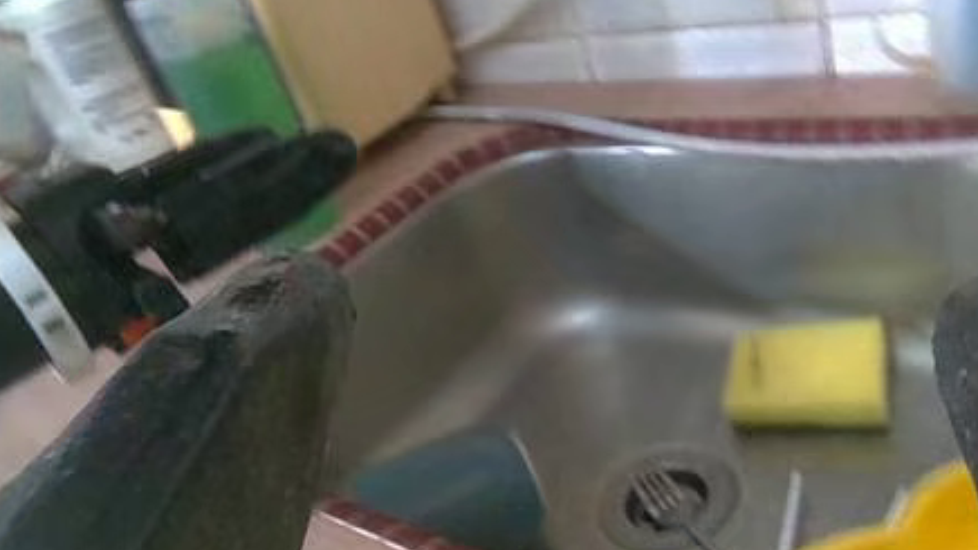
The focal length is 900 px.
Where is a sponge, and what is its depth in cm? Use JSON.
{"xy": [819, 371], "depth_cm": 54.3}
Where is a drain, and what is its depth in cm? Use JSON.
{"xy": [703, 477], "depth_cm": 54.1}
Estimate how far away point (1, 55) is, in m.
0.25
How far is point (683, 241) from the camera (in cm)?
61.6
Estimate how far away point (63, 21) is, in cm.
77.7
